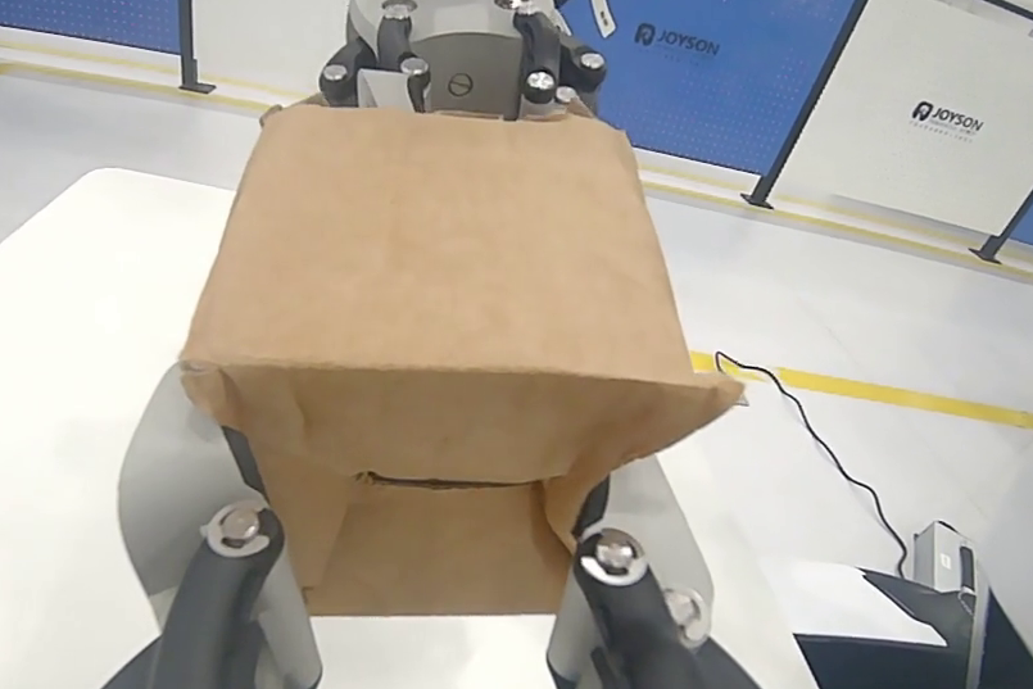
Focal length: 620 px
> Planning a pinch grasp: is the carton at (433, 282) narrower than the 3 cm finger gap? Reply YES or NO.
NO
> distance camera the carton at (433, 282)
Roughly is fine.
10 cm
